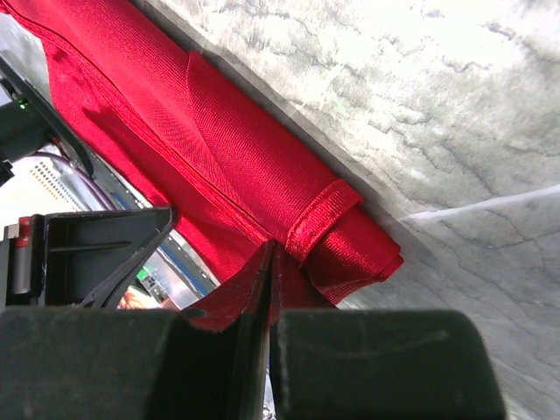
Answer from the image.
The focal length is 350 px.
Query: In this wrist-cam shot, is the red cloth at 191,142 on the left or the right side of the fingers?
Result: Easy: left.
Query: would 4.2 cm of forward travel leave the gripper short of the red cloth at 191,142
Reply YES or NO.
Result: NO
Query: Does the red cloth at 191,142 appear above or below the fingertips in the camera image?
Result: In the camera image, the red cloth at 191,142 is above the fingertips.
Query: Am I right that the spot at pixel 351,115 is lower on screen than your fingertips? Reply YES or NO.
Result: NO.
